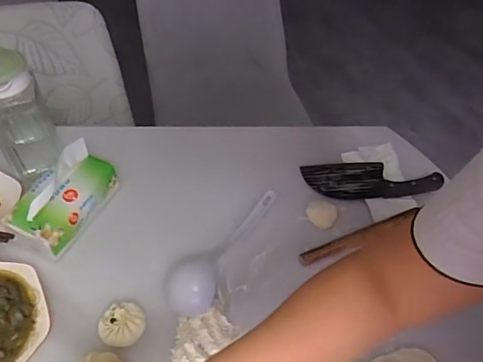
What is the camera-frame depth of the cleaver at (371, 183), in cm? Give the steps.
Opposite edges: (306, 182), (444, 178)
True size across the line of sight: about 25.3 cm
Size in pixels = sqrt((444 - 306)^2 + (182 - 178)^2) = 138 px
Focal length: about 460 px
Depth = focal length * true size / size in pixels = 460 * 25.3 / 138 = 84.3 cm
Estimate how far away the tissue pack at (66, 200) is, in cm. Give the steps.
Opposite edges: (107, 161), (33, 244)
True size across the line of sight: about 18.0 cm
Size in pixels = sqrt((107 - 33)^2 + (244 - 161)^2) = 111 px
Depth = focal length * true size / size in pixels = 460 * 18.0 / 111 = 74.6 cm
